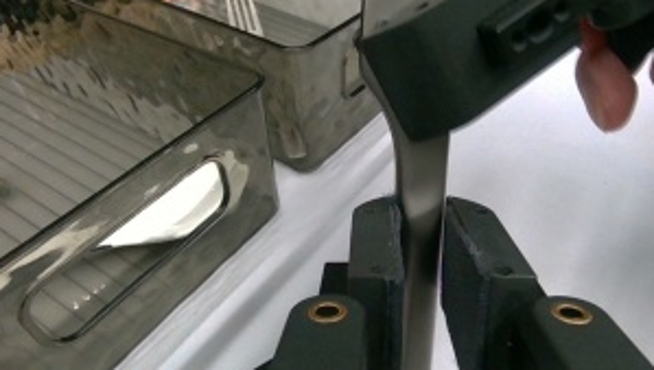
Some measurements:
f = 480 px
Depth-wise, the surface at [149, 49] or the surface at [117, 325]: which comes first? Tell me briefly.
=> The surface at [117, 325] is nearer.
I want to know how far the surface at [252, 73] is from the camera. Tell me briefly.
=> The surface at [252, 73] sits about 20.5 cm away.
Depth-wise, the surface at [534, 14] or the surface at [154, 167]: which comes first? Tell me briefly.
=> That would be the surface at [534, 14].
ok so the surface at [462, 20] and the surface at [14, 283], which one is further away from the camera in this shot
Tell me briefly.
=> The surface at [14, 283] is the more distant one.
